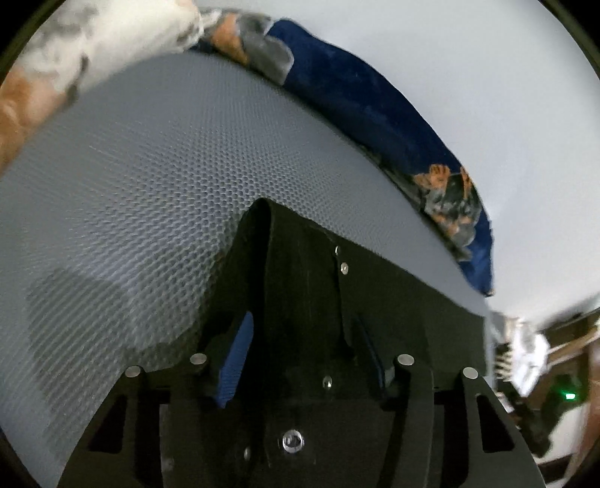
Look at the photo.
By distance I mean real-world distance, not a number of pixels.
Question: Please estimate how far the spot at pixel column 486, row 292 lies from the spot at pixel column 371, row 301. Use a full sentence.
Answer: The direct distance between the spot at pixel column 486, row 292 and the spot at pixel column 371, row 301 works out to 67.3 cm.

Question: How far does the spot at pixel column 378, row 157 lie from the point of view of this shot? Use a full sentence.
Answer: The spot at pixel column 378, row 157 lies at roughly 33.2 cm from the camera.

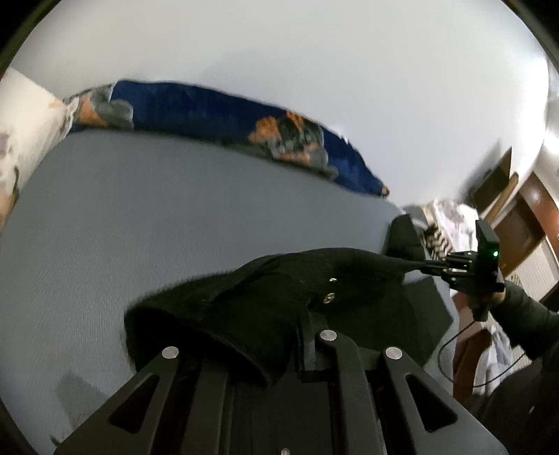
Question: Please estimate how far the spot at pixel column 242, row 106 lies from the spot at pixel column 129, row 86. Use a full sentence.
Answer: The direct distance between the spot at pixel column 242, row 106 and the spot at pixel column 129, row 86 works out to 25.0 cm.

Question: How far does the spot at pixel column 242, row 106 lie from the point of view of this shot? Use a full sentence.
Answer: The spot at pixel column 242, row 106 lies at roughly 38.3 cm from the camera.

